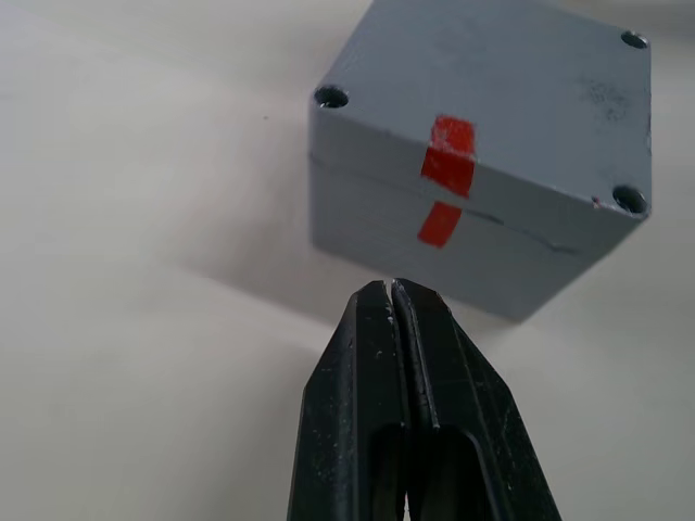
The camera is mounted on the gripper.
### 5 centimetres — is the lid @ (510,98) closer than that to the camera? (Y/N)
N

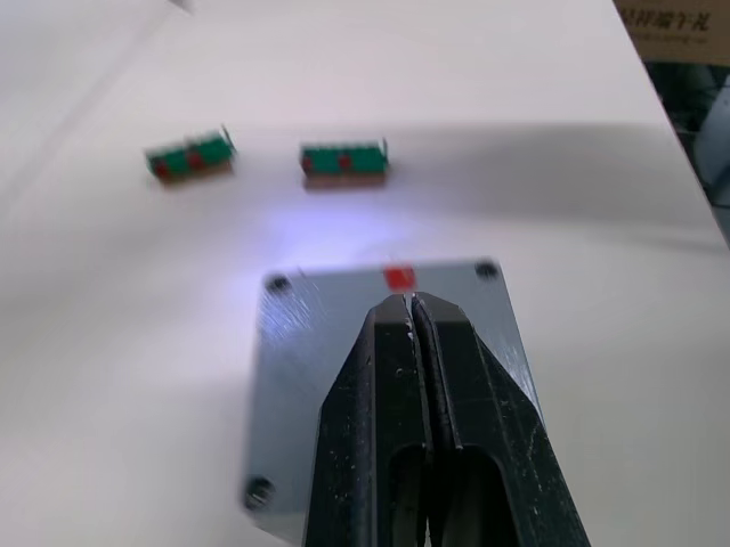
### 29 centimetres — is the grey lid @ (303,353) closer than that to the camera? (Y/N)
Y

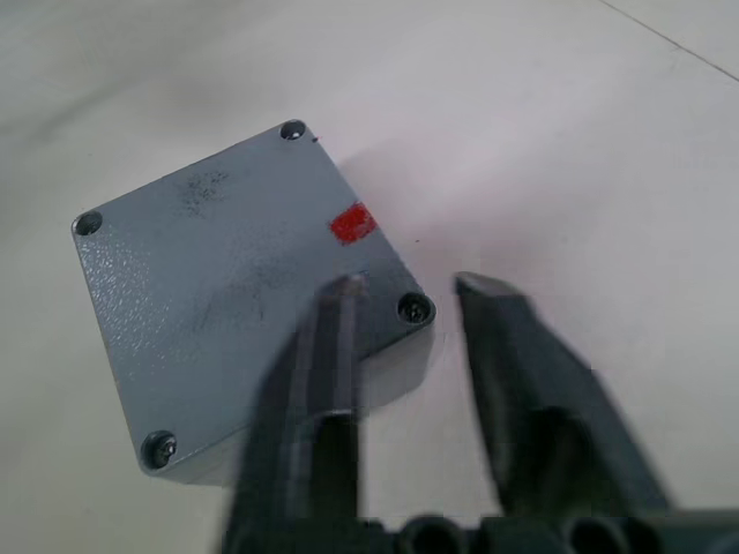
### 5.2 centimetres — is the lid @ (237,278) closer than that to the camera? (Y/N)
N

